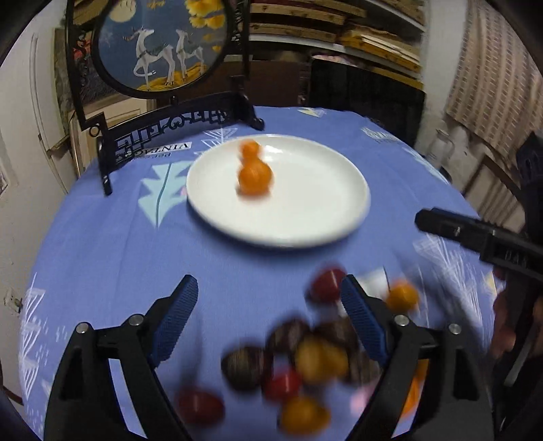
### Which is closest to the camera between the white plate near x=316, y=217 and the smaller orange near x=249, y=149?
white plate

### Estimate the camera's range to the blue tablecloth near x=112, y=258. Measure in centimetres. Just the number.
20.7

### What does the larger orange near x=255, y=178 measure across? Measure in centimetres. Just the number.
4.5

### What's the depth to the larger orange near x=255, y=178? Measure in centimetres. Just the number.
27.1

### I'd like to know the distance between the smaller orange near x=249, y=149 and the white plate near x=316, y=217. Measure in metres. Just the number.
0.153

